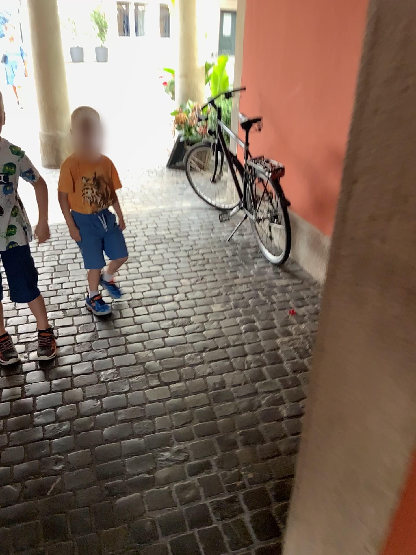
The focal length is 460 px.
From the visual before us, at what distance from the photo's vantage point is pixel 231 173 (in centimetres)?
362

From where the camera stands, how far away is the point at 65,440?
1.87 m

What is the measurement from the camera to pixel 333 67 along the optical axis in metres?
2.77

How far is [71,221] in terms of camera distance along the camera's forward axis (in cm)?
250

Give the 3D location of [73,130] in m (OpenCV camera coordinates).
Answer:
(-0.65, -0.68, 2.23)

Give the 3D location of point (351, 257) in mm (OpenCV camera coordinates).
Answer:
(175, -16, 560)

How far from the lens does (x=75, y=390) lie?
7.00ft

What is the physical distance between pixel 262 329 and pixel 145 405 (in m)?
0.87

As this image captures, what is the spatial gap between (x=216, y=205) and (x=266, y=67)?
51.4 inches

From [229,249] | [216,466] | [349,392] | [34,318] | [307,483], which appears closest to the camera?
[349,392]

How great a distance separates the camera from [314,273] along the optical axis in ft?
10.4

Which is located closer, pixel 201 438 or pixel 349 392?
pixel 349 392

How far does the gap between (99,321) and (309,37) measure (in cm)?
222

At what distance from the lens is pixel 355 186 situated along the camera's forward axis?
534mm

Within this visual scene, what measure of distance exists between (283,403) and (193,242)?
187 cm

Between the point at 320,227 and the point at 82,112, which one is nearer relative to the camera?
the point at 82,112

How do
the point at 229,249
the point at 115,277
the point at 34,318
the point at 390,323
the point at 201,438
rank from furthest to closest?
the point at 229,249, the point at 115,277, the point at 34,318, the point at 201,438, the point at 390,323

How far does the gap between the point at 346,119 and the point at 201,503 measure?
217 centimetres

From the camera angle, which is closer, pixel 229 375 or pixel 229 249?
pixel 229 375

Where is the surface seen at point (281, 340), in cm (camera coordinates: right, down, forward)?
(41, 38, 255)

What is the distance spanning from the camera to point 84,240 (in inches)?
99.3

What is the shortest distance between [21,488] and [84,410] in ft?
1.37

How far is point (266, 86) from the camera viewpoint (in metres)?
3.60
